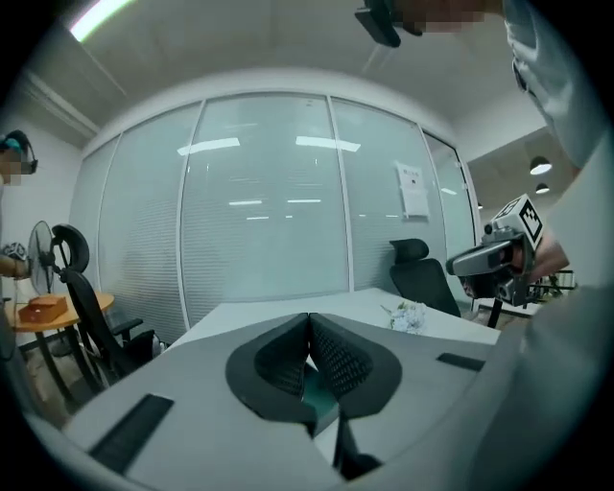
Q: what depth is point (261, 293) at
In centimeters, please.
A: Its depth is about 86.6 centimeters.
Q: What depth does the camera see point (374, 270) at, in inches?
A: Roughly 39.6 inches.
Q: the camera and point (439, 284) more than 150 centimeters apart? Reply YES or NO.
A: NO
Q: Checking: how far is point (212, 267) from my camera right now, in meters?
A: Roughly 0.828 meters from the viewpoint.
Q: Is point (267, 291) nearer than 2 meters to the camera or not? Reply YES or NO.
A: YES
